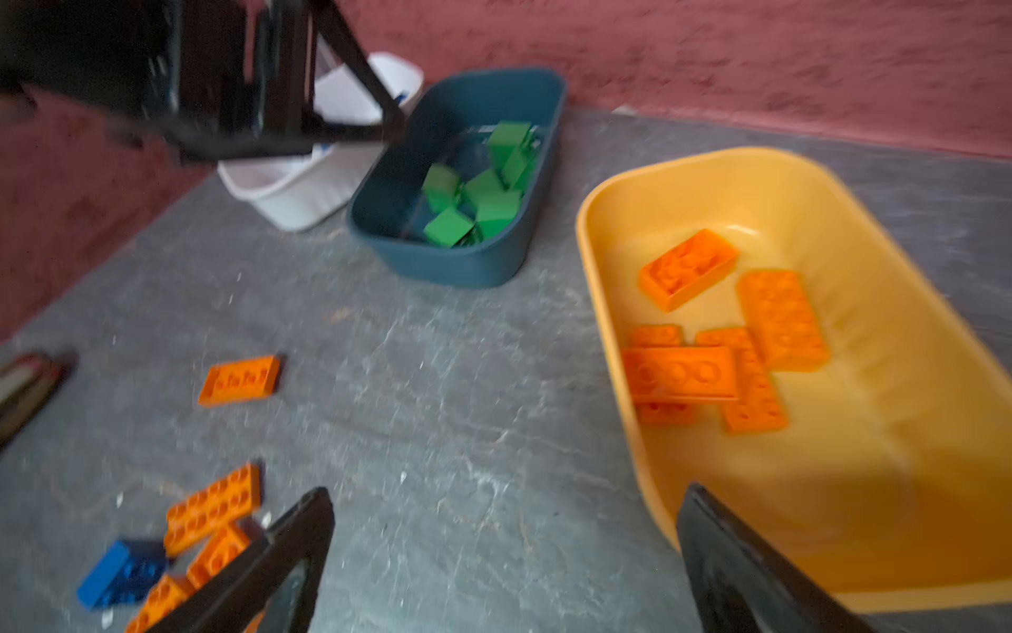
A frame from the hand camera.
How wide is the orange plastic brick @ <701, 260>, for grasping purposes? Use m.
0.037
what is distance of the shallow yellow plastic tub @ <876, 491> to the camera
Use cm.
19.2
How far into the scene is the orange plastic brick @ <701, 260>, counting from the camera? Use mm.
266
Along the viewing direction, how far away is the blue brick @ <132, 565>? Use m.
0.228
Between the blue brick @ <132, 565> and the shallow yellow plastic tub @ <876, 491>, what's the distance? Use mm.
445
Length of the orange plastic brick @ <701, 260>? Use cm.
7.1
